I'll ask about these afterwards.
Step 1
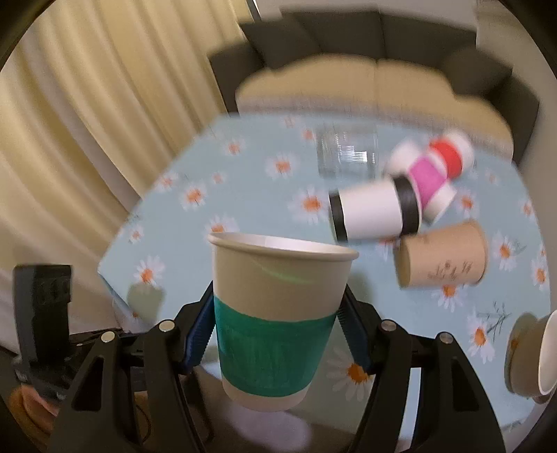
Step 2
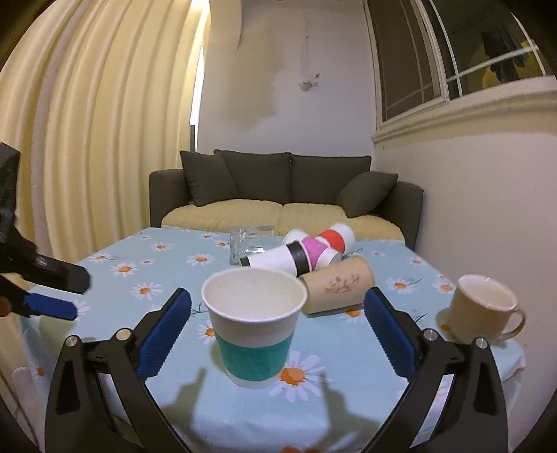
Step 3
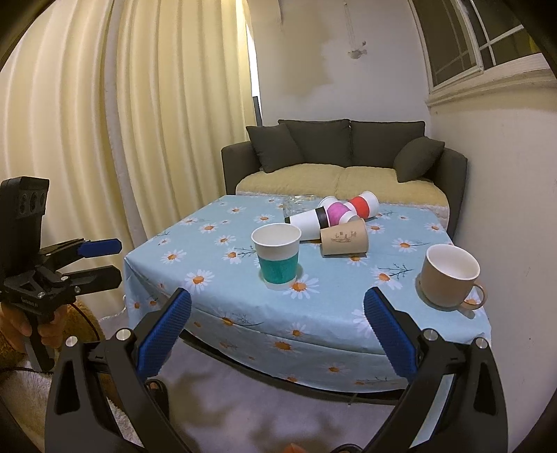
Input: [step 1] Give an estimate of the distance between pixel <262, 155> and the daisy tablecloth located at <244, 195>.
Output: about 10.1 centimeters
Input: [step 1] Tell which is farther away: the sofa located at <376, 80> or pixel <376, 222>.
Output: the sofa located at <376, 80>
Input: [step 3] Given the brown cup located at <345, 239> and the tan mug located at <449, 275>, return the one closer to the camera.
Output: the tan mug
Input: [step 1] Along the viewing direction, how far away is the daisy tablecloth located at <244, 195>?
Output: about 32.3 centimeters
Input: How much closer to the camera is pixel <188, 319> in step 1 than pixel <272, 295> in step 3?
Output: 25.1 centimeters
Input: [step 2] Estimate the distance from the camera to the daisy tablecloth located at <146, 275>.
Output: about 32.2 centimeters
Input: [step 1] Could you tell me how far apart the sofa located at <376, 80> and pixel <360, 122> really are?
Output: about 45.1 centimeters
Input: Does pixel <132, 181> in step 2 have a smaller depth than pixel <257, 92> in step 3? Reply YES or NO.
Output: YES
